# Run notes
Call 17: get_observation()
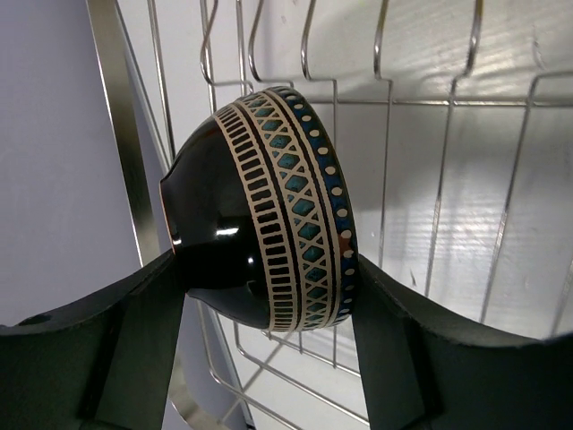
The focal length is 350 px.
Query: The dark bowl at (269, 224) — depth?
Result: 0.115 meters
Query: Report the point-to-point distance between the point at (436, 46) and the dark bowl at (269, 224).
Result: 0.146 meters
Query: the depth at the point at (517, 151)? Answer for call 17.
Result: 0.180 meters
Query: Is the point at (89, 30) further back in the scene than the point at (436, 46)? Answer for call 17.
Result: yes
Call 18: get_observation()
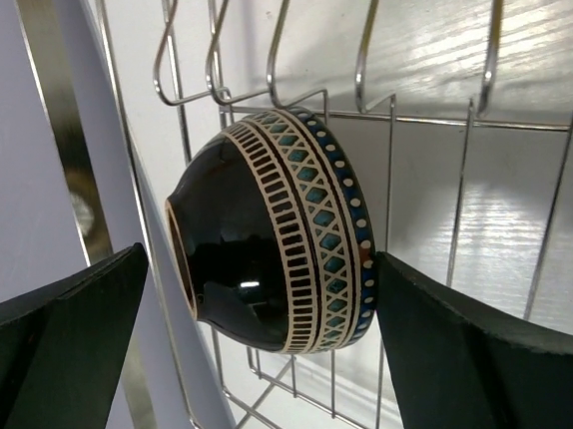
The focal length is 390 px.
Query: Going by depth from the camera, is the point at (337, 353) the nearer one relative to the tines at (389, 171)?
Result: no
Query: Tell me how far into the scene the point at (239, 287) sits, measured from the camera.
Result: 0.139 meters
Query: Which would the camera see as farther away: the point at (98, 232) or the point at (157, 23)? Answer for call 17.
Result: the point at (98, 232)
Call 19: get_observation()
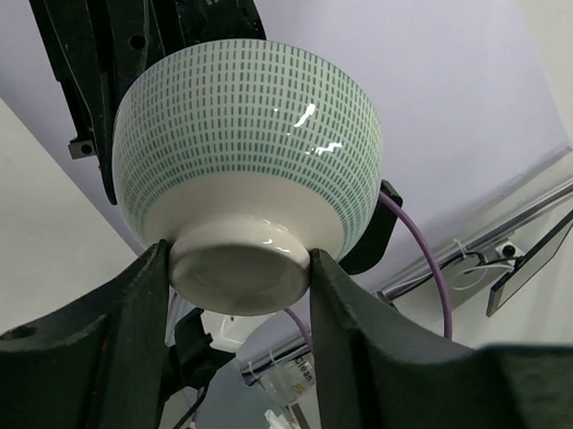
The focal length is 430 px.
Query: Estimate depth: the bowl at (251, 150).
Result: 0.129 meters
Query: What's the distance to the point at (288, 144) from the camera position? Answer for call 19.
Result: 0.132 meters
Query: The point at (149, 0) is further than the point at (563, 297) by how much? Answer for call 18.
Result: 0.089 meters
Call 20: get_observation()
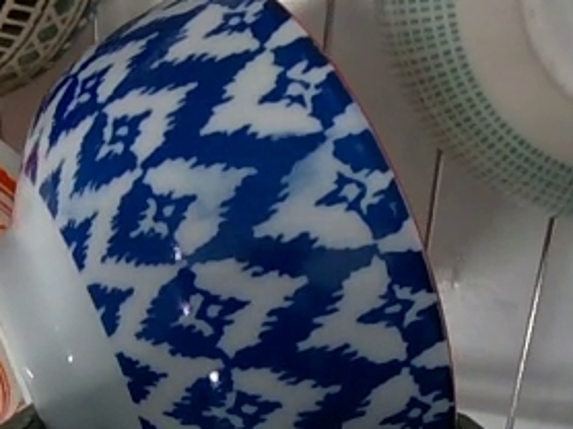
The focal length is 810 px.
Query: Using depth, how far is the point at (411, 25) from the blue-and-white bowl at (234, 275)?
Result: 0.071 meters
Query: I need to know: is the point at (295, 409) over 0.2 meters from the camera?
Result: no
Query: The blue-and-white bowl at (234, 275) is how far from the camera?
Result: 0.113 meters
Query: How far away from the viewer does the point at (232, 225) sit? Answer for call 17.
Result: 0.117 meters
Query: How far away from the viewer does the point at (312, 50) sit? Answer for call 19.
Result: 0.762 meters
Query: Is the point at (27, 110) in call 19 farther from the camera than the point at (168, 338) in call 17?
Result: yes
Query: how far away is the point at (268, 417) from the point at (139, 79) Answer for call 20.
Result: 0.055 meters
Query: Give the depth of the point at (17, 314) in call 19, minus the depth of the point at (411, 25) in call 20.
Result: 0.330 meters
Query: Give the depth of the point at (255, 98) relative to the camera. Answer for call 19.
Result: 0.131 meters
